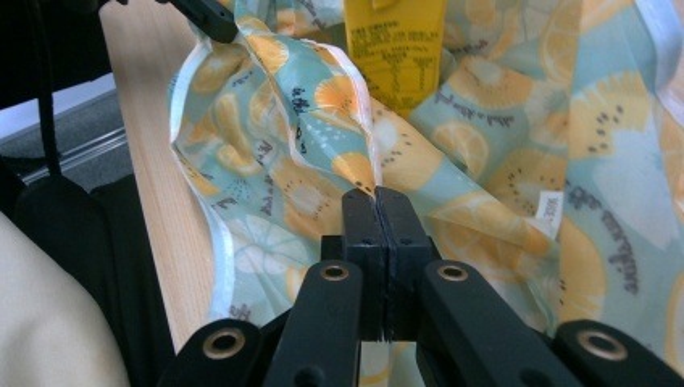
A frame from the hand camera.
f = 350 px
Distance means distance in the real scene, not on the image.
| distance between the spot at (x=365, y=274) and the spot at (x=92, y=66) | 1481mm |
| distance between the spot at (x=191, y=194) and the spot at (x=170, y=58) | 158mm |
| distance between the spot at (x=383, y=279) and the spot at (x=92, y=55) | 1456mm |
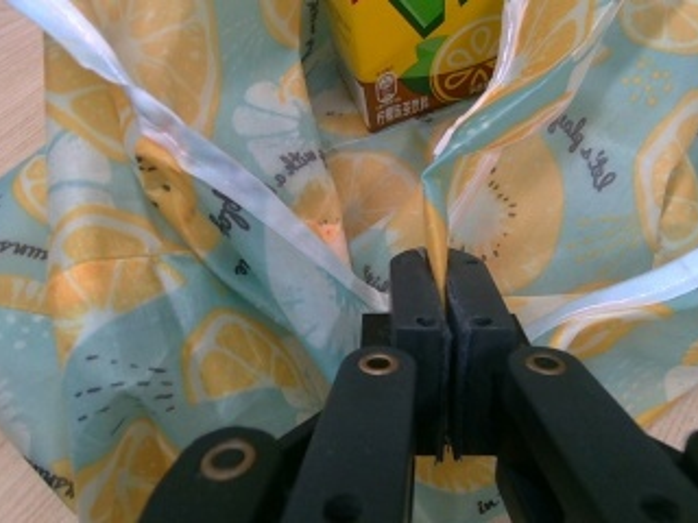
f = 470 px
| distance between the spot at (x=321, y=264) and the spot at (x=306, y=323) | 13mm |
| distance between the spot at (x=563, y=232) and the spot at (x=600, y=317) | 34mm |
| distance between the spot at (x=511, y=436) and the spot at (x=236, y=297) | 59mm |
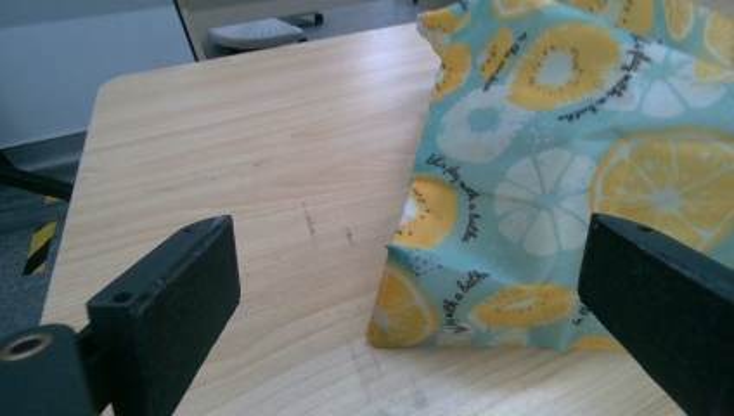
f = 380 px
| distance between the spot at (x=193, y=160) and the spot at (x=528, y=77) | 238mm |
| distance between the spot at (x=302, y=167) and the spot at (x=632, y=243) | 227mm |
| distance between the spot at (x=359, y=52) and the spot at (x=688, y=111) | 341mm |
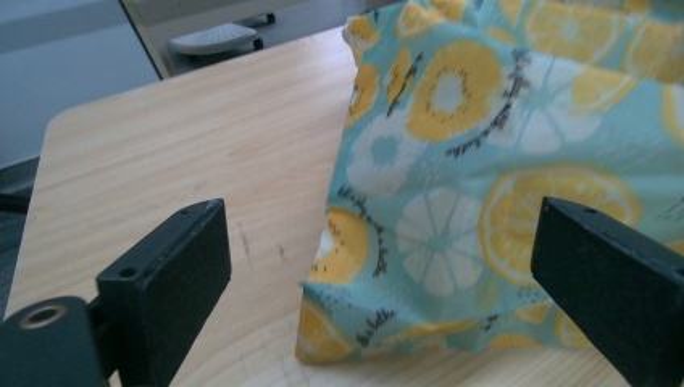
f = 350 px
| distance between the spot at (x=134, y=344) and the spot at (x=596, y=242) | 92mm |
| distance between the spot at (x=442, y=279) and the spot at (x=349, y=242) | 44mm |
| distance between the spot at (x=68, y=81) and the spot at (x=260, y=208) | 1207mm |
